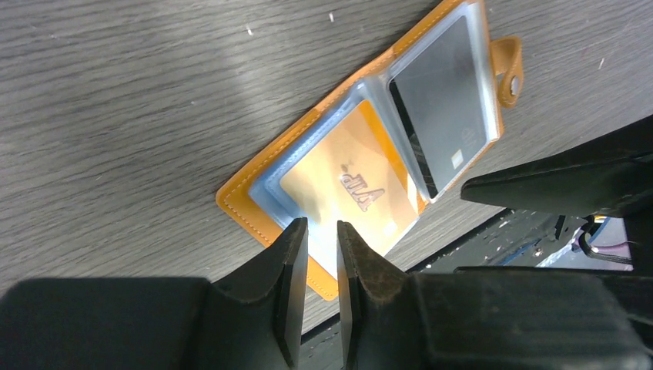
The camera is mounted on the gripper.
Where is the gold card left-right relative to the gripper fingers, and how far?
Right: 0.6 inches.

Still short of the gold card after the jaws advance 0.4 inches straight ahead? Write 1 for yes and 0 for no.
1

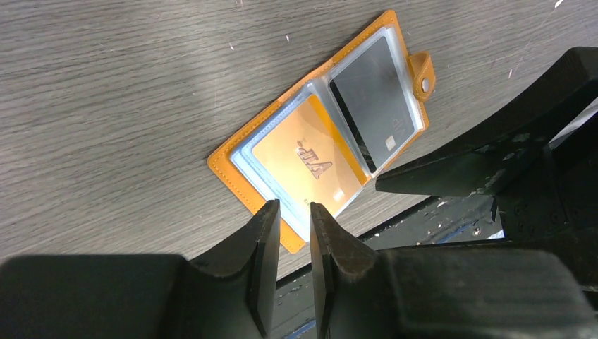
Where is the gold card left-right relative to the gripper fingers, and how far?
Right: 0.2 inches.

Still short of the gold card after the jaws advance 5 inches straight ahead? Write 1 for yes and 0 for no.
0

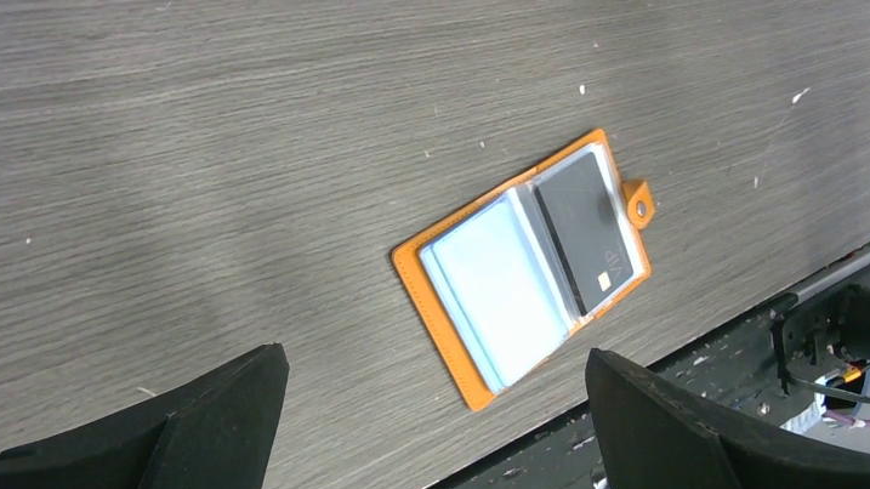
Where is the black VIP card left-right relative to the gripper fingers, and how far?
Right: 3.1 inches.

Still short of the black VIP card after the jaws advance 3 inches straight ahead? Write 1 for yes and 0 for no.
1

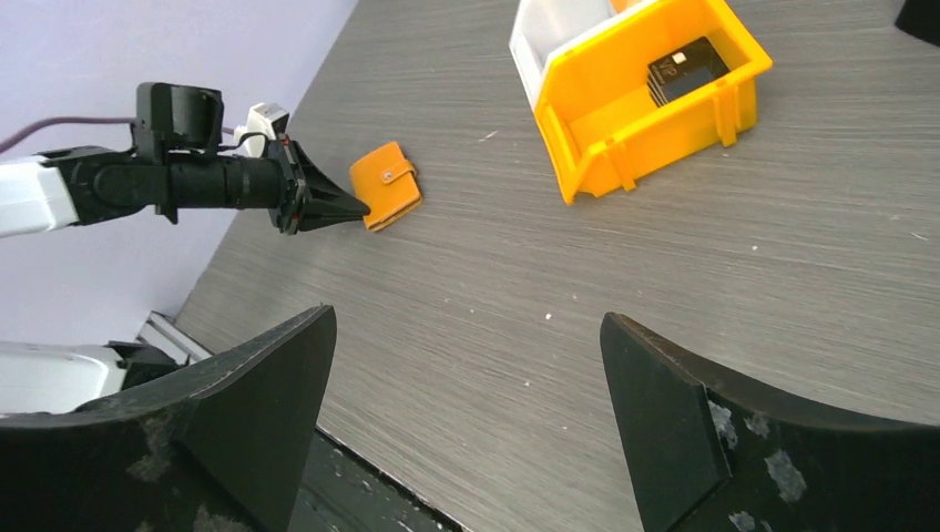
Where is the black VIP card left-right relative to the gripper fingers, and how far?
Right: 7.6 inches.

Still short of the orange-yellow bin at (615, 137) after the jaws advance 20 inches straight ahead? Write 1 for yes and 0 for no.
0

